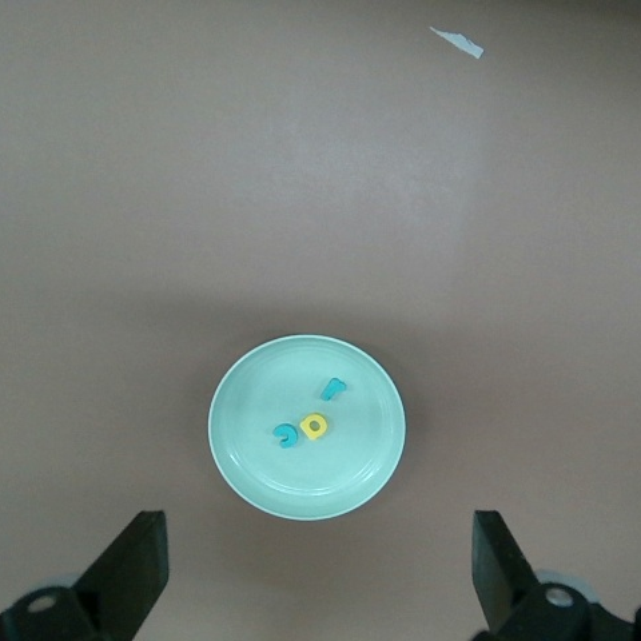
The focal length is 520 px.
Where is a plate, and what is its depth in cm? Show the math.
Location: (321, 477)
Endpoints: (208, 428), (405, 428)
Apparent size = 405 - 208 = 197 px
Physical size ≈ 19.8 cm
Depth = focal length * physical size / apparent size = 520 * 19.8 / 197 = 52.3 cm
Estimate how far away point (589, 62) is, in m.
0.494
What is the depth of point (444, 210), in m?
0.514
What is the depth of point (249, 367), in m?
0.521
